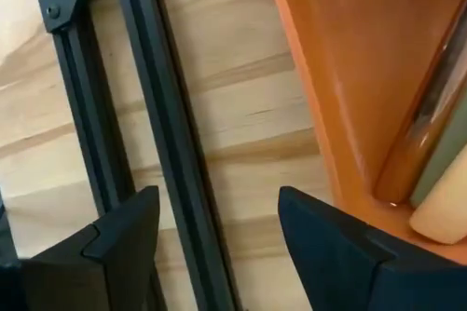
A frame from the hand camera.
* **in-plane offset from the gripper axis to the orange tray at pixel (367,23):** 7 cm right / 6 cm up
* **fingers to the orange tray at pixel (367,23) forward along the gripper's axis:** 6 cm
